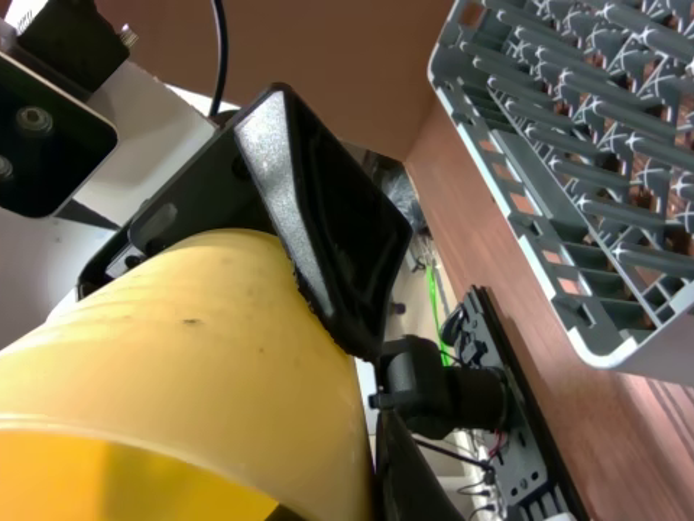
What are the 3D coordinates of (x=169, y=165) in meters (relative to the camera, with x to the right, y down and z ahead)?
(-0.065, -0.035, 0.175)

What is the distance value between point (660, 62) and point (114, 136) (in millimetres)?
439

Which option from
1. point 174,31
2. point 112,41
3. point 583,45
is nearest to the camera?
point 112,41

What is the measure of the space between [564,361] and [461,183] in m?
0.325

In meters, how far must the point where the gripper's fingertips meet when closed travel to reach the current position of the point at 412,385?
0.339

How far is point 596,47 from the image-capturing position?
428 millimetres

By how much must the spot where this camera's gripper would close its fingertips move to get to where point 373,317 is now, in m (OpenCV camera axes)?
(0.003, -0.021, 0.021)

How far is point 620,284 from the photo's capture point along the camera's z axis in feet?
1.206

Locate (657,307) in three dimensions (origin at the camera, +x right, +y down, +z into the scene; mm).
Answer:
(236, 36, 345)

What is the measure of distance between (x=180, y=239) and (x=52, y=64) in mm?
58

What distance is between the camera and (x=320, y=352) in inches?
3.45

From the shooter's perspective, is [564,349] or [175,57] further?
[175,57]

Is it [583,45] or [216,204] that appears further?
[583,45]

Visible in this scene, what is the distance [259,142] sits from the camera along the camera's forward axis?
0.125 meters

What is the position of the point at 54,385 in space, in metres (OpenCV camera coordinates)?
(-0.034, 0.015, 0.056)

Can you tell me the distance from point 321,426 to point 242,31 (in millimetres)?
763

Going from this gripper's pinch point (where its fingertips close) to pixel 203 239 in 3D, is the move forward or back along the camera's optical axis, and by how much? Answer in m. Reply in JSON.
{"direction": "forward", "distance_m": 0.024}

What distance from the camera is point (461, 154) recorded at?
0.699 metres

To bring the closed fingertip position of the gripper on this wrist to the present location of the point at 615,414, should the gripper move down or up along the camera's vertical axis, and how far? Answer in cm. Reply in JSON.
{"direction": "down", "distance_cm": 9.4}

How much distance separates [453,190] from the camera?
706 mm

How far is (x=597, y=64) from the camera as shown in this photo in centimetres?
45.0

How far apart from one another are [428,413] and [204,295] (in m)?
0.363

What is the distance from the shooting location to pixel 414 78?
0.792 metres

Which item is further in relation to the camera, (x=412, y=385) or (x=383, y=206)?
(x=412, y=385)

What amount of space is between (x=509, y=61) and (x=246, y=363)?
57.7 cm

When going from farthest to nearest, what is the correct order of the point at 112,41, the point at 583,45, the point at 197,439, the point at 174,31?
the point at 174,31
the point at 583,45
the point at 112,41
the point at 197,439

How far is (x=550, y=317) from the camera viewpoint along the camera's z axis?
468mm
